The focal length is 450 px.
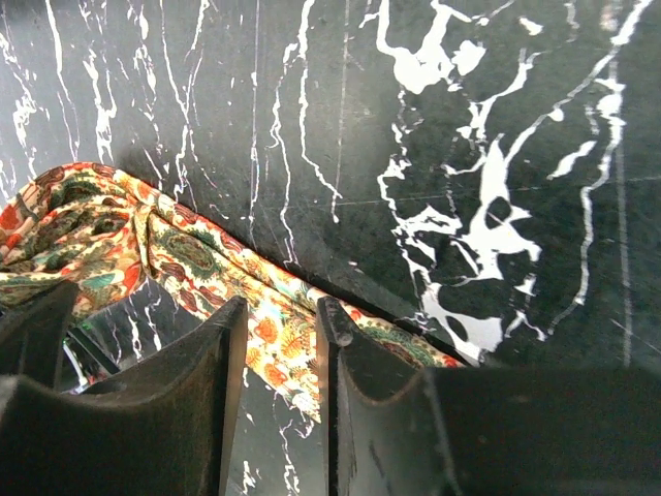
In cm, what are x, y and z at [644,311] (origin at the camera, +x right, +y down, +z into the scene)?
(7.6, 1.5, 11.2)

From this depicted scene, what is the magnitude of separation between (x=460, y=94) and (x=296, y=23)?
0.192 ft

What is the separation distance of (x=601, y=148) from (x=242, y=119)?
0.399ft

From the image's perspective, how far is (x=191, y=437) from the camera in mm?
81

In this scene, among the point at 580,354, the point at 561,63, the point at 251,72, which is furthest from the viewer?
the point at 251,72

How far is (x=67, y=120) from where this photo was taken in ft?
0.893

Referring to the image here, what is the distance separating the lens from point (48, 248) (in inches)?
8.76

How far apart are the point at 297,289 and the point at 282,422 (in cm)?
10.3

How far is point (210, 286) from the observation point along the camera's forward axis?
8.68 inches

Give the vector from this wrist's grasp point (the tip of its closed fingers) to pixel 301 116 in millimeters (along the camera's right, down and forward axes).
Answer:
(7, -65, 7)

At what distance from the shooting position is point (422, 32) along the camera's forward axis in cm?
11.9

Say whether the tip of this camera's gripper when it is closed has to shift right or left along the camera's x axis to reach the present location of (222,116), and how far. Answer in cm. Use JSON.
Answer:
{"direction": "left", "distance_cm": 2.7}

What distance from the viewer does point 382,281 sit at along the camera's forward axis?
0.530ft

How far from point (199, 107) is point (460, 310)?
132mm

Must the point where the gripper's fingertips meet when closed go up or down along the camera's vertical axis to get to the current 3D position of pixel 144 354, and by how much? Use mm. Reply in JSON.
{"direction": "down", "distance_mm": 67}

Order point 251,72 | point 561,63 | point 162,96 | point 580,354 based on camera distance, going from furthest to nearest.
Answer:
point 162,96 → point 251,72 → point 580,354 → point 561,63

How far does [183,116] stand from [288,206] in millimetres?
68

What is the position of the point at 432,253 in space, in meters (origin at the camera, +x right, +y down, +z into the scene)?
(0.032, 0.002, 0.144)

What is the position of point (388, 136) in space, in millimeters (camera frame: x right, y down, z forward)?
(17, -34, 137)

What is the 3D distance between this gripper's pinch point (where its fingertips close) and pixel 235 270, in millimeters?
63

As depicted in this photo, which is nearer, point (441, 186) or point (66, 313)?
point (441, 186)

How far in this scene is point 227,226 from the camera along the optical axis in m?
0.208

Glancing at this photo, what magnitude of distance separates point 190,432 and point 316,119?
0.107 metres

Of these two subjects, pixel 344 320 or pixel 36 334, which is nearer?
pixel 344 320

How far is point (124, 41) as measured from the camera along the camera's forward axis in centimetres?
20.3

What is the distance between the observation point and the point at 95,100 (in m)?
0.241
